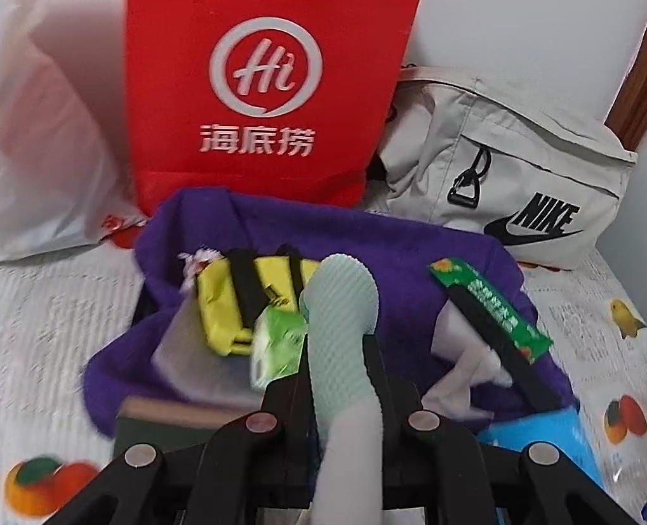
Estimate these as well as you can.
| lens-to-purple cloth @ (345,236) distance | 14.5 inches |
| closer one (the surface at (100,56), the red paper bag @ (276,61)) | the red paper bag @ (276,61) |
| sensor-to-white glove @ (345,473) distance | 2.6 inches |
